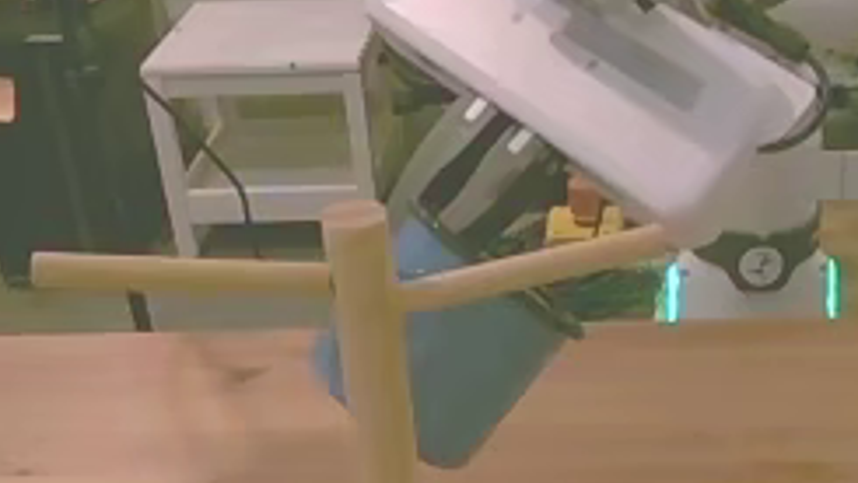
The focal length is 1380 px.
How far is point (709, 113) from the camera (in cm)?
53.5
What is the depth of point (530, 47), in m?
0.57
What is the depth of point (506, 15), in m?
0.58
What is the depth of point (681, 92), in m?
0.55
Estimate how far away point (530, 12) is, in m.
0.58
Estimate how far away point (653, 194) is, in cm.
53.5
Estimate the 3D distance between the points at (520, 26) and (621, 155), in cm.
8.3
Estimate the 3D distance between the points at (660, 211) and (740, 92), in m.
0.06
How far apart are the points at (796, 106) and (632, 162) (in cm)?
6.8
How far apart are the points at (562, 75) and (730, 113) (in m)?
0.08
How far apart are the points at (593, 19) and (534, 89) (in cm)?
3.9
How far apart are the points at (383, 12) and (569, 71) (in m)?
0.11
